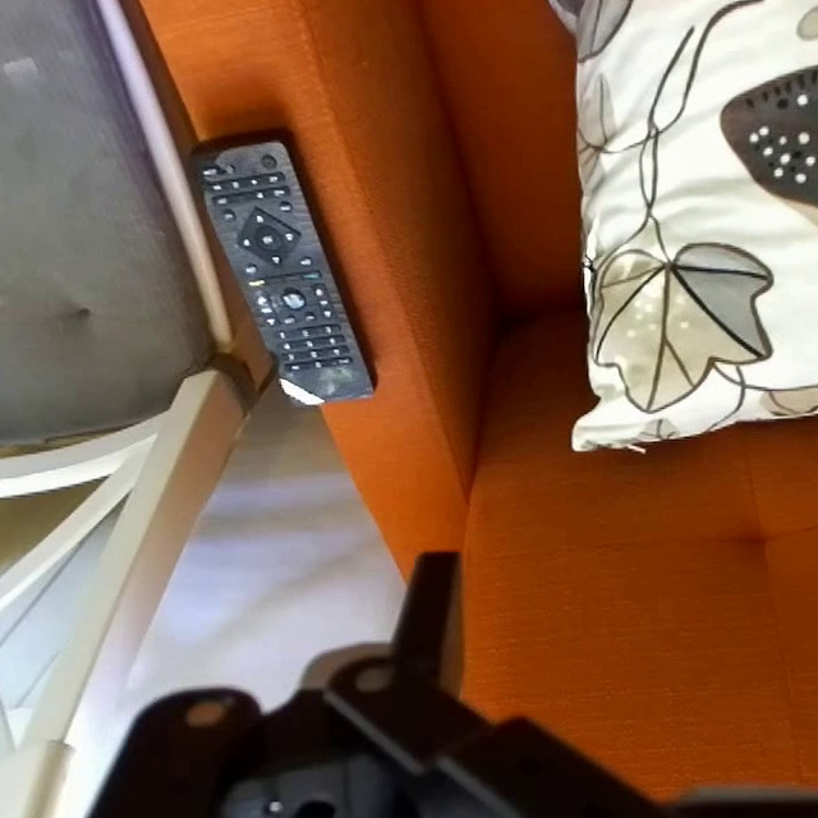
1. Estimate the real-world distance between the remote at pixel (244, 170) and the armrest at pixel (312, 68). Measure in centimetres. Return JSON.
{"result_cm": 6.1}
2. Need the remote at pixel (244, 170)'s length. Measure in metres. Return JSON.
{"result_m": 0.158}
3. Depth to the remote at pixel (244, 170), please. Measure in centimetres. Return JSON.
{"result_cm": 47.1}
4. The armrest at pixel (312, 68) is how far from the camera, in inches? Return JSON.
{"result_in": 18.5}
